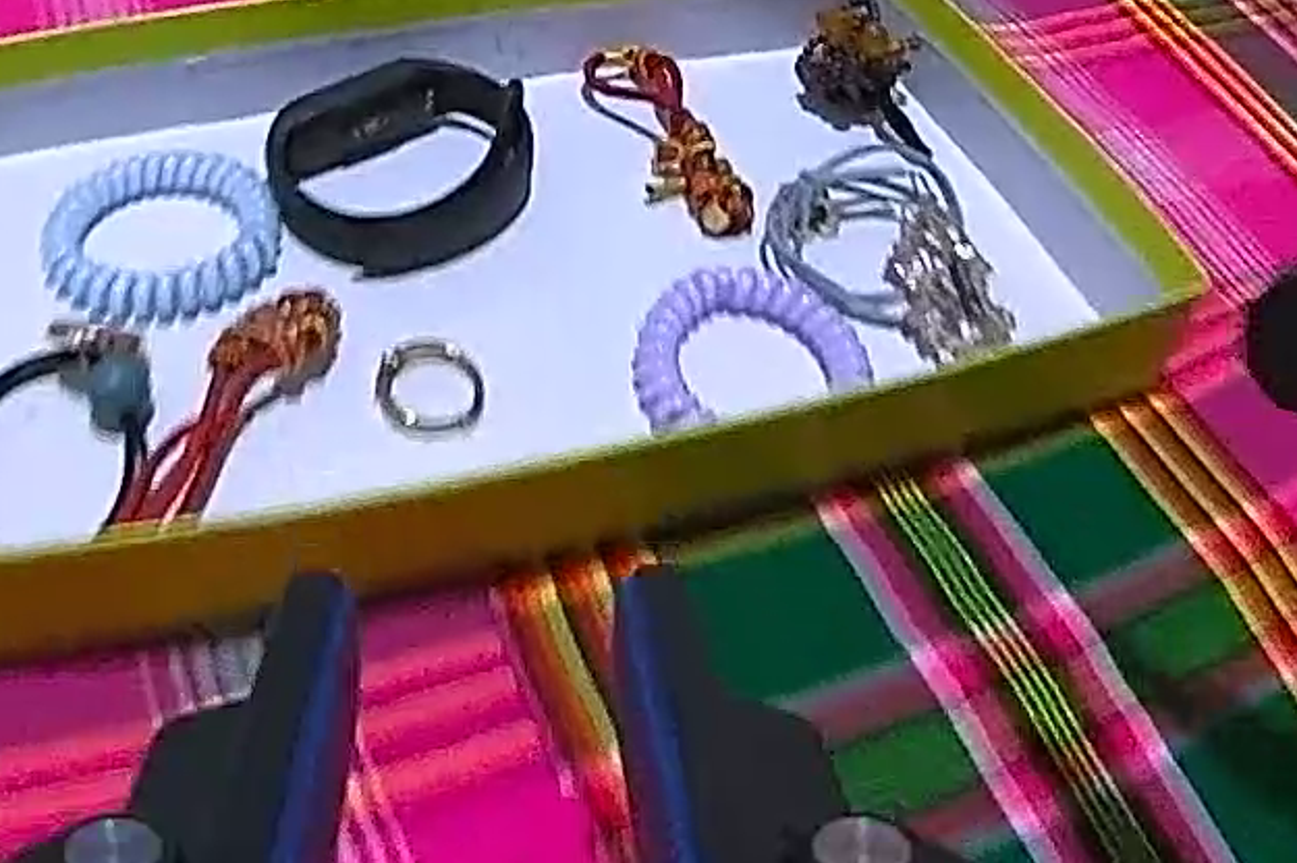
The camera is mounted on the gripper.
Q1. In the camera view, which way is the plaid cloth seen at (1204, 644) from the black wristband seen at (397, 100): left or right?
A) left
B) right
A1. B)

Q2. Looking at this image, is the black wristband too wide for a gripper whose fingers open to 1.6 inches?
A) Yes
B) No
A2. A)

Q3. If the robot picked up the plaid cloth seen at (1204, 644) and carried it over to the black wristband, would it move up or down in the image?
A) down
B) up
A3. B)

